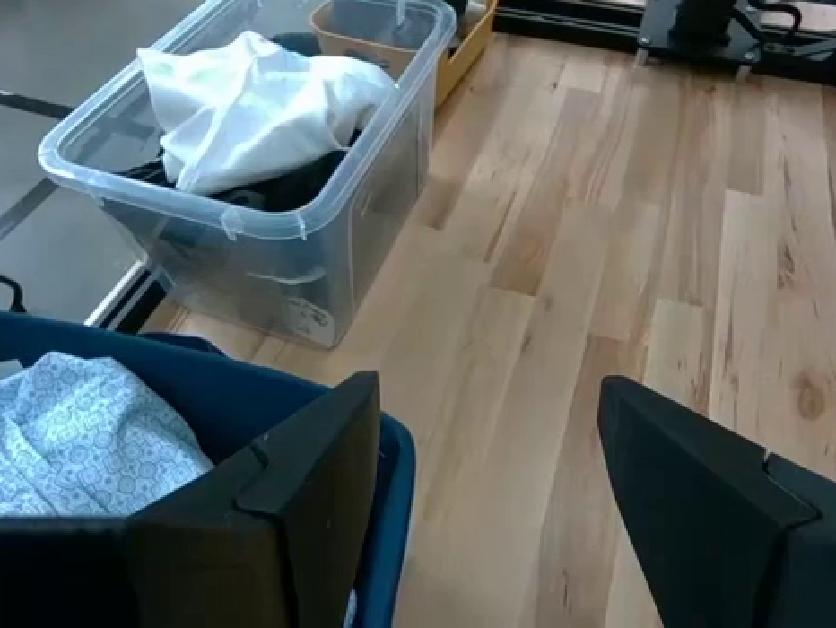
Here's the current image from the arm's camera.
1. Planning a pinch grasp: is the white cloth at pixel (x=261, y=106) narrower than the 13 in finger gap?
Yes
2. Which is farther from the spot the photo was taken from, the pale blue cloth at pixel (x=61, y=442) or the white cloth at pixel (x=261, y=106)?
The white cloth, it's more distant.
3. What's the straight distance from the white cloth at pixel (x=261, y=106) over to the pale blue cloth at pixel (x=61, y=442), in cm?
~22.1 cm
